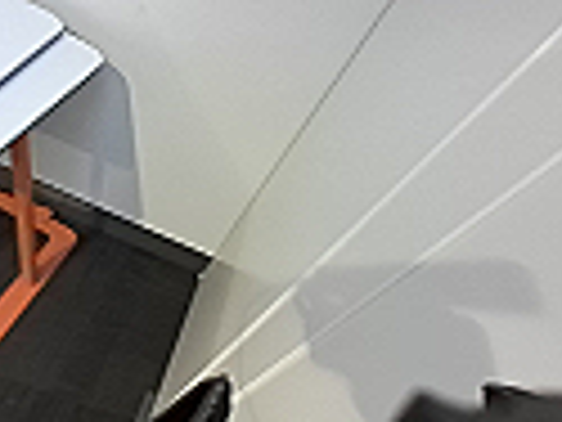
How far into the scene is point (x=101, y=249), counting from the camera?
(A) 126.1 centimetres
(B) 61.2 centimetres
A

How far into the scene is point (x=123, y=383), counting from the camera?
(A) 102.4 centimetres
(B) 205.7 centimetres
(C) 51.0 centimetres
A

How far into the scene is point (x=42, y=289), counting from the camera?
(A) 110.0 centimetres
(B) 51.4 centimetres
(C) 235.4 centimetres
A

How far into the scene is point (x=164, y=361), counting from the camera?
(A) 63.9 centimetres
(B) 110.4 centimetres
B

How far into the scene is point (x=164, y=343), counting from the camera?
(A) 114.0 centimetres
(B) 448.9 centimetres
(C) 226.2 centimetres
A

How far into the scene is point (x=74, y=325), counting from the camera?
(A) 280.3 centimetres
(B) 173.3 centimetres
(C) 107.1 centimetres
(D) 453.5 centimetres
C

